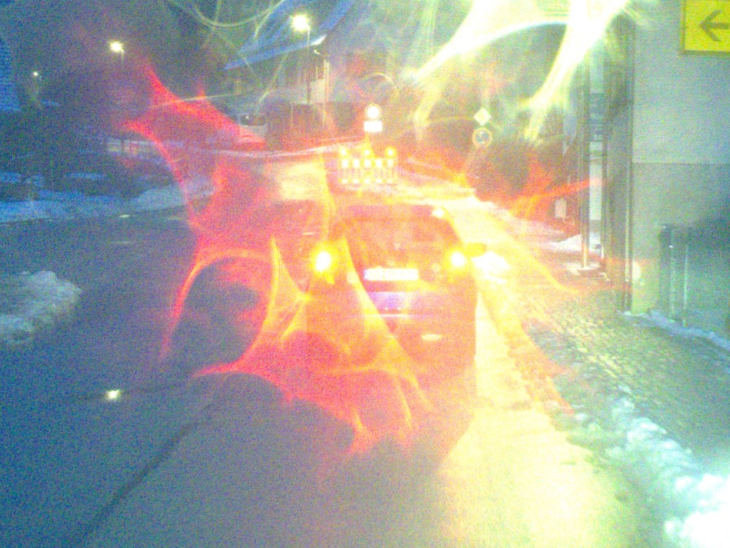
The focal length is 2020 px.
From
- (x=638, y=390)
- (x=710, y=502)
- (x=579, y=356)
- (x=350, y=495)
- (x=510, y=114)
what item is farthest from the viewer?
(x=510, y=114)

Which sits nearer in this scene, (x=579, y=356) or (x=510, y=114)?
(x=579, y=356)

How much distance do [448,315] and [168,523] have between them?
9.11 metres

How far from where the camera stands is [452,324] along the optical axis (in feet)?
61.8

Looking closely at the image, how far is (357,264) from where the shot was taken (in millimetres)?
18963

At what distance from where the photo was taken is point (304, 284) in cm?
1887

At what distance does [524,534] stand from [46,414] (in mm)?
6147

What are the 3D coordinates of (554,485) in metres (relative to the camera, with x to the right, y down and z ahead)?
(1.04, 1.16, 11.12)

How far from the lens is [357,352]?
18921mm

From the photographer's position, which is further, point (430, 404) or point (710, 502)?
point (430, 404)

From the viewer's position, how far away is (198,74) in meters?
72.0

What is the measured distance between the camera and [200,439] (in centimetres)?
1323

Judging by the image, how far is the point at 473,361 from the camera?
745 inches

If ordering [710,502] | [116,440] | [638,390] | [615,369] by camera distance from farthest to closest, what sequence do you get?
[615,369] → [638,390] → [116,440] → [710,502]

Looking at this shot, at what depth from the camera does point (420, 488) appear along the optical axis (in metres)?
11.0

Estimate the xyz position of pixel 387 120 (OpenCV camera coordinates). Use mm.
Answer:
(794, -5417, 71716)

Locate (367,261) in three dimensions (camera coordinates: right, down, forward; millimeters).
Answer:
(30, -119, 18887)

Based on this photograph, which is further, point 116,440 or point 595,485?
point 116,440

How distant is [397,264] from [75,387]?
3617mm

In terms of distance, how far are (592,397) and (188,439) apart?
12.2ft

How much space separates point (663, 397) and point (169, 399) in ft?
13.2

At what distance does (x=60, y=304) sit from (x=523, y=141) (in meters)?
34.6

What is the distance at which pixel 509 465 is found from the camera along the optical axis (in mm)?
11961
